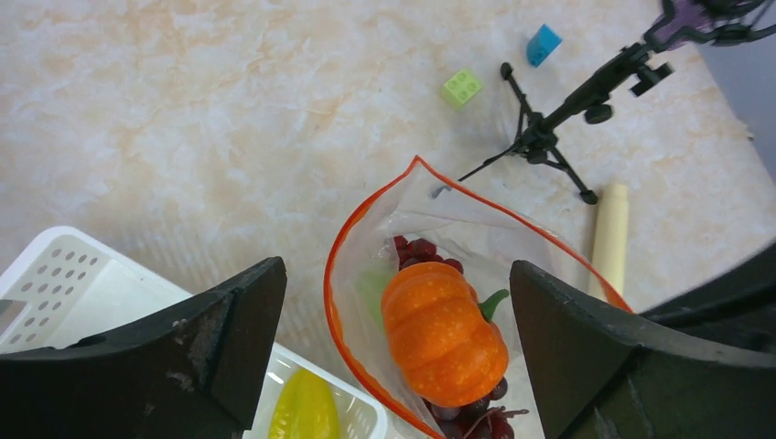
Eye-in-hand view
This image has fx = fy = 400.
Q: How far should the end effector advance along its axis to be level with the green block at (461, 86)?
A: 32.8 centimeters
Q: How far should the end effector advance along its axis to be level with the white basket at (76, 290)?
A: 9.1 centimeters
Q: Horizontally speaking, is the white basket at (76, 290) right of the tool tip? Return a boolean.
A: false
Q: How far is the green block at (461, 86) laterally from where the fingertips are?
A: 7.6 centimeters right
